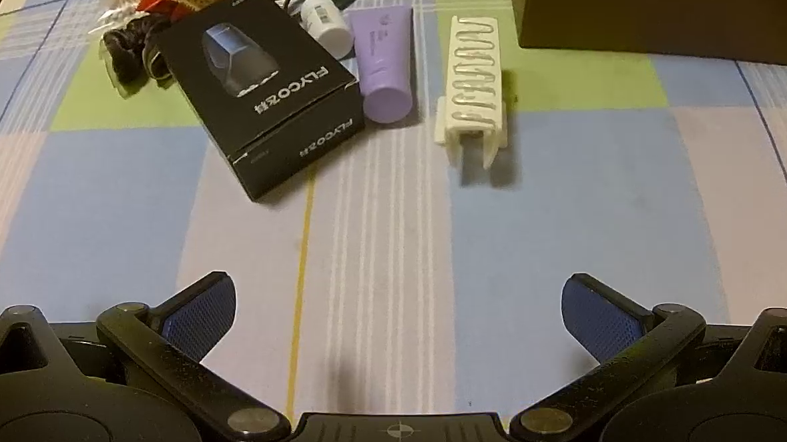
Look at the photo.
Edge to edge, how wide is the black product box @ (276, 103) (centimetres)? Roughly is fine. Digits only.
8
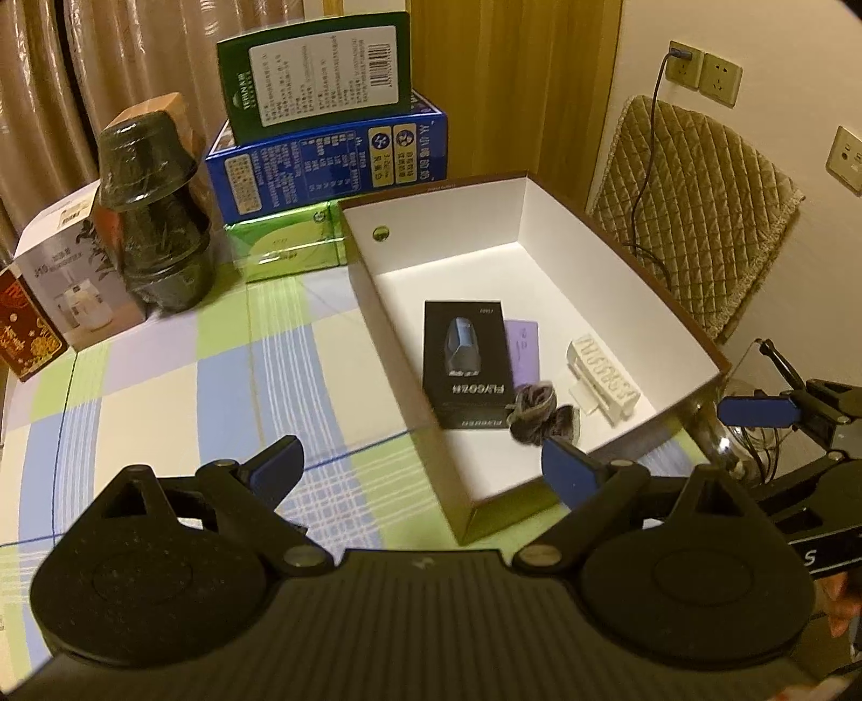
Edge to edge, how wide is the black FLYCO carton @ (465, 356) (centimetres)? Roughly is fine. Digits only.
8
